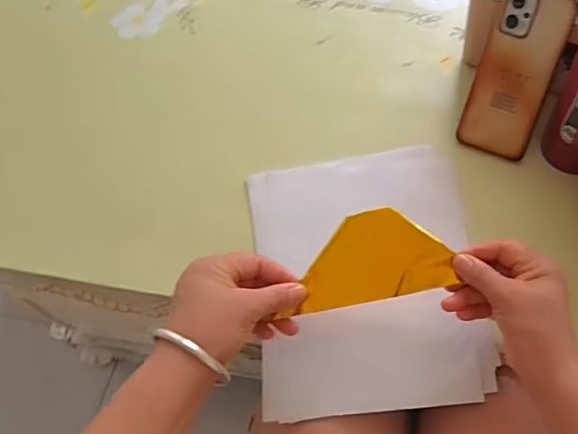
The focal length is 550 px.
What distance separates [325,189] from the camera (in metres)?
0.57

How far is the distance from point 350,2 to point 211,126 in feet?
0.75

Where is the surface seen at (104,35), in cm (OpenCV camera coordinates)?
(-19.9, -20.6, 71.2)

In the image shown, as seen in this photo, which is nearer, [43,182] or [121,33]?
[43,182]

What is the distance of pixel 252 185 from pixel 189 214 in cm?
10.4

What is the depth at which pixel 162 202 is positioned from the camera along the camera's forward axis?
0.65 m

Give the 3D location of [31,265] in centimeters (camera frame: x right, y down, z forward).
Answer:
(-23.4, 4.9, 59.7)

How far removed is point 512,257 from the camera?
41.4cm

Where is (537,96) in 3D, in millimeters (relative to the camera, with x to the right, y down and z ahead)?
(250, -121, 515)

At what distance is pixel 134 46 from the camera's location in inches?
27.82

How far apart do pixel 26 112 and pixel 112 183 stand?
11.3 cm

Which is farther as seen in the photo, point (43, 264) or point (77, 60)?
point (77, 60)

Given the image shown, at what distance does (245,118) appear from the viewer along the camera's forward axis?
2.223 feet

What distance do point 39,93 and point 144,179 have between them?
5.55 inches

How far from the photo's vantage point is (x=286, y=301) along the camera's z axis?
1.493 ft

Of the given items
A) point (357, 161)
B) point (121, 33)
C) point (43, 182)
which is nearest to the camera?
point (357, 161)

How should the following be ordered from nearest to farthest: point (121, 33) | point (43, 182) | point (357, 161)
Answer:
point (357, 161)
point (43, 182)
point (121, 33)

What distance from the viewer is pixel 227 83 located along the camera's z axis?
689mm

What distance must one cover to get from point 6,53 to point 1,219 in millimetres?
195

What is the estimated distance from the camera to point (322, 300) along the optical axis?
46.9cm

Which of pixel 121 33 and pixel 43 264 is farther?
pixel 121 33

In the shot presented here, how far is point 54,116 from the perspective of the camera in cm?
66.5

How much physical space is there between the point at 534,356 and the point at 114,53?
0.57m
